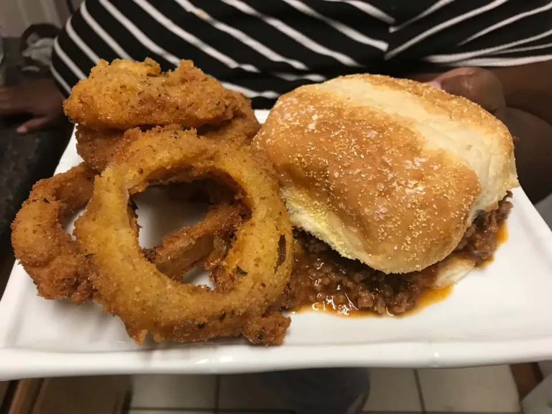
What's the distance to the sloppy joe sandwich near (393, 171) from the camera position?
28.7 centimeters from the camera.

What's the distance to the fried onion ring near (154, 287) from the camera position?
26.4 centimeters from the camera.

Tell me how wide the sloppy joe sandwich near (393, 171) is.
Approximately 10.8 centimeters.

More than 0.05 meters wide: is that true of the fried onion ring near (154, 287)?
yes

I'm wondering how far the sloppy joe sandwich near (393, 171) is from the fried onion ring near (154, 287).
About 10.5 centimeters apart.

